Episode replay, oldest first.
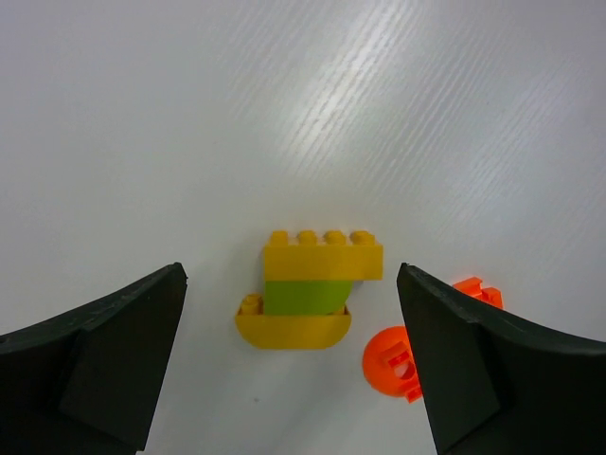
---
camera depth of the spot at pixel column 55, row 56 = 21 cm.
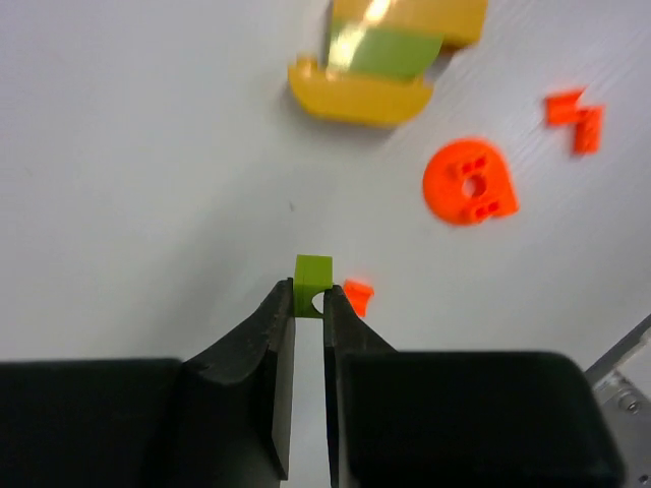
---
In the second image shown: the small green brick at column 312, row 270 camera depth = 13 cm.
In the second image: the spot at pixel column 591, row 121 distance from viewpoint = 20 cm.
